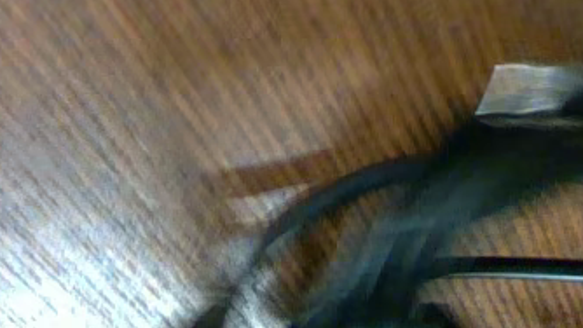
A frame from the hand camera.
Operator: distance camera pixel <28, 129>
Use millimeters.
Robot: 86 mm
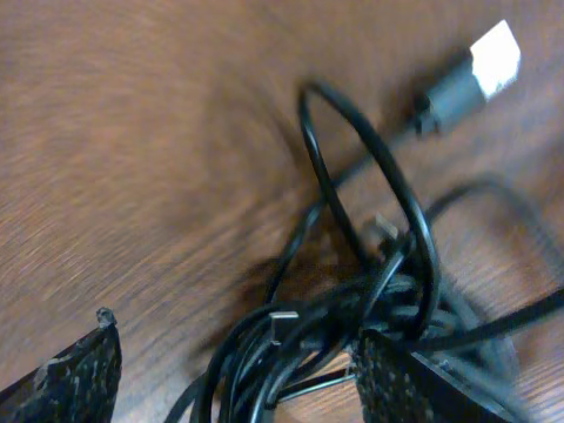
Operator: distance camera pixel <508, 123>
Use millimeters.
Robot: 124 mm
